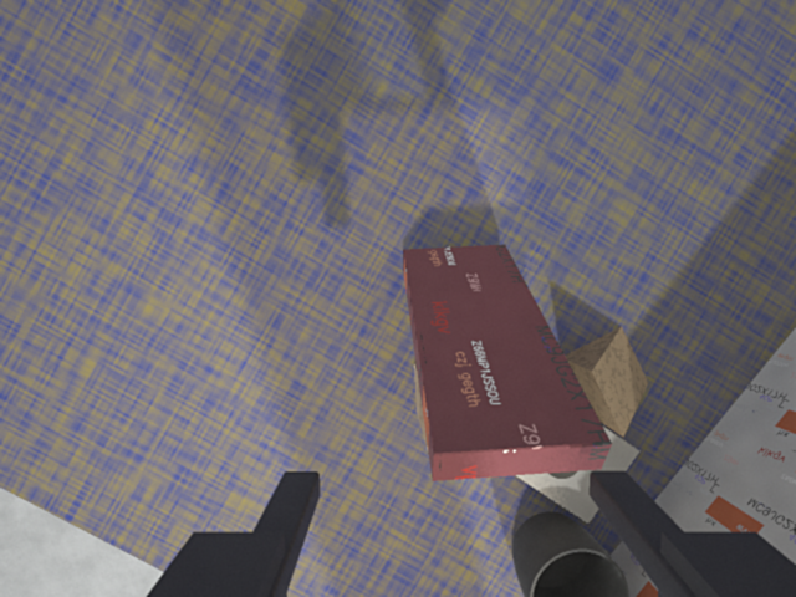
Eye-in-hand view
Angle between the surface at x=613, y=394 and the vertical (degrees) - 47 degrees
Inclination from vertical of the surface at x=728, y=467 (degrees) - 0 degrees
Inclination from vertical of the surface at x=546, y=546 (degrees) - 1 degree
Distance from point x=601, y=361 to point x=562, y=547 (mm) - 108 mm
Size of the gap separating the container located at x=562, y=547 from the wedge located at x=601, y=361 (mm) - 65 mm
